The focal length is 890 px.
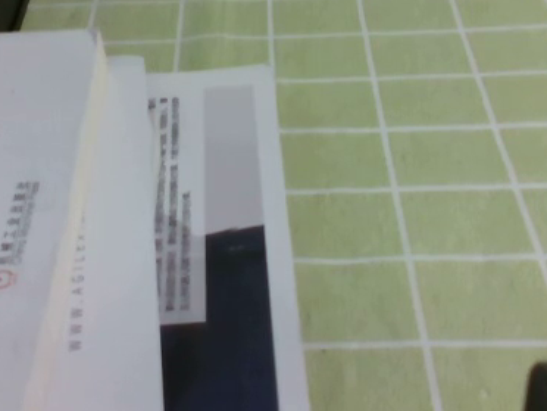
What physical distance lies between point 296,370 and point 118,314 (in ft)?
0.161

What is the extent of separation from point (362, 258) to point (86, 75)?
125mm

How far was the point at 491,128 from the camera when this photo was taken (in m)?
0.393

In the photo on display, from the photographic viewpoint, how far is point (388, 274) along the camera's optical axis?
1.080 feet

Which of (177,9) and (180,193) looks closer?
(180,193)

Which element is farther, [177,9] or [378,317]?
[177,9]

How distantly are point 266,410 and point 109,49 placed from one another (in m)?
0.267

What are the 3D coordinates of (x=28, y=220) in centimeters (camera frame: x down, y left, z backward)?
(0.4, 6.4, -23.1)

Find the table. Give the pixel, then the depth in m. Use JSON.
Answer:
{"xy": [474, 109], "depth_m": 0.403}

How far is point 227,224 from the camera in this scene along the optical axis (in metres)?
0.277

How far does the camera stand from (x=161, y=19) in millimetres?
466

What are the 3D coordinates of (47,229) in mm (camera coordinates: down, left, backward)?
(6, 59, -230)

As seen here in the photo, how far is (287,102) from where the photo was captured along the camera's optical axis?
409 millimetres

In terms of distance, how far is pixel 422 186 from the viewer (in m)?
0.365

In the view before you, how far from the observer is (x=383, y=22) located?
0.459 meters

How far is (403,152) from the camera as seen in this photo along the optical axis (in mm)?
382

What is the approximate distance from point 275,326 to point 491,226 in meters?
0.133

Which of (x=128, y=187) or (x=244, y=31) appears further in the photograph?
(x=244, y=31)
